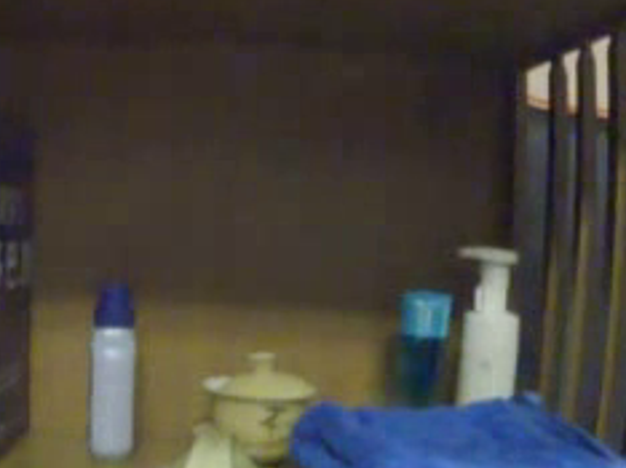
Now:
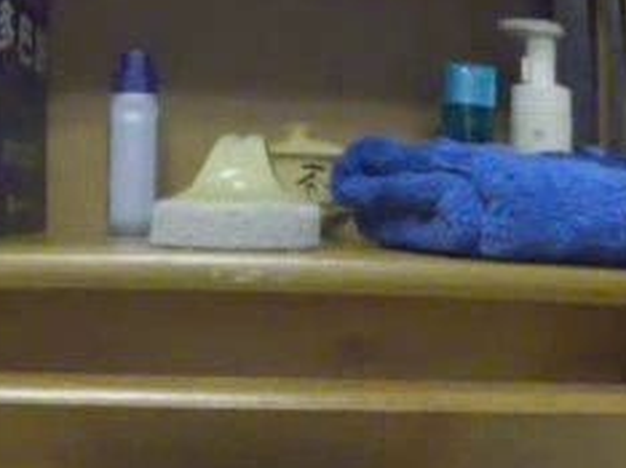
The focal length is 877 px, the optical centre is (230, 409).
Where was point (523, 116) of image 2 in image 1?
[472, 345]
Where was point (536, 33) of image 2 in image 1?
[491, 261]
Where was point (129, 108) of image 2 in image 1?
[109, 343]
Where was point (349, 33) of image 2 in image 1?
[317, 241]
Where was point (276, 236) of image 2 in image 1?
out of view
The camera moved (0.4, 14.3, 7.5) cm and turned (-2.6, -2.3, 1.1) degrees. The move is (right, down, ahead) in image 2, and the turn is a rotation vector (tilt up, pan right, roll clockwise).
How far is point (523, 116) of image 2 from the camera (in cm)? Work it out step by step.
In image 1: (472, 345)
Lens distortion: too large to triangulate
Depth ~ 55.3 cm
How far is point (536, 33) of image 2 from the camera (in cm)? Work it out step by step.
In image 1: (491, 261)
Lens distortion: too large to triangulate
Depth ~ 53.3 cm
